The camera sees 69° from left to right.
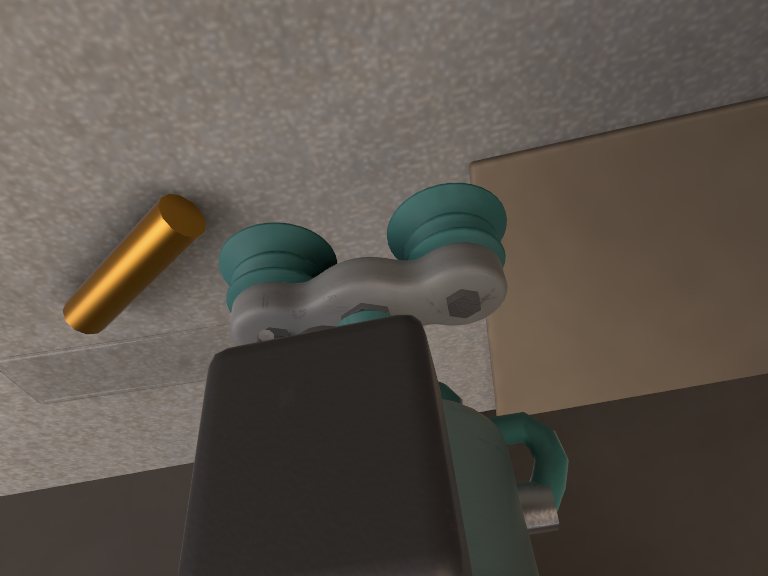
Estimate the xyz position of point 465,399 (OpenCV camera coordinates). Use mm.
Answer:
(53, 72, 359)

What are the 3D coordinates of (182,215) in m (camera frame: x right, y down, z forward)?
(-0.077, -0.028, 0.212)

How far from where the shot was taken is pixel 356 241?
24.4 cm

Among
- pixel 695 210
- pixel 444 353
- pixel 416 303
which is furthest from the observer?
pixel 444 353

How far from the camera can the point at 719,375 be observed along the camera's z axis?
0.358 m

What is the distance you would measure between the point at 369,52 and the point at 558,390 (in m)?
0.253

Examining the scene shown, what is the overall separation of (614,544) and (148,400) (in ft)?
3.051

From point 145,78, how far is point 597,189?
175 mm

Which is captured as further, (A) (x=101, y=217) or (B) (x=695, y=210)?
(B) (x=695, y=210)

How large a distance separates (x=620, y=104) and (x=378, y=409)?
180 millimetres

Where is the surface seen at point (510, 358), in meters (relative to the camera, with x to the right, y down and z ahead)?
(0.073, 0.041, 0.321)

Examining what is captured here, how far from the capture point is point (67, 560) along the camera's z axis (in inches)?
45.85

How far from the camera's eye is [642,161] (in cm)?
22.0

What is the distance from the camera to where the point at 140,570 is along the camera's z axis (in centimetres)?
111.9

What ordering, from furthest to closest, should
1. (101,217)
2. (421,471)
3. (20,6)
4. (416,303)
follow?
(101,217)
(20,6)
(416,303)
(421,471)

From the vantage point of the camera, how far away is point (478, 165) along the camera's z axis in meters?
0.215

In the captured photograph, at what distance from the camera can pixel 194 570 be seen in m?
0.060

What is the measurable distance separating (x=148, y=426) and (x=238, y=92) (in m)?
0.245

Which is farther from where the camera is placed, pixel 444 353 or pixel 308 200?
pixel 444 353

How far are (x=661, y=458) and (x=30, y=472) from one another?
1037mm

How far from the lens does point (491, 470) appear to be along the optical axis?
0.093 meters

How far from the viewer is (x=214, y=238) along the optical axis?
0.235 metres

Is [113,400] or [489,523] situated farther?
[113,400]
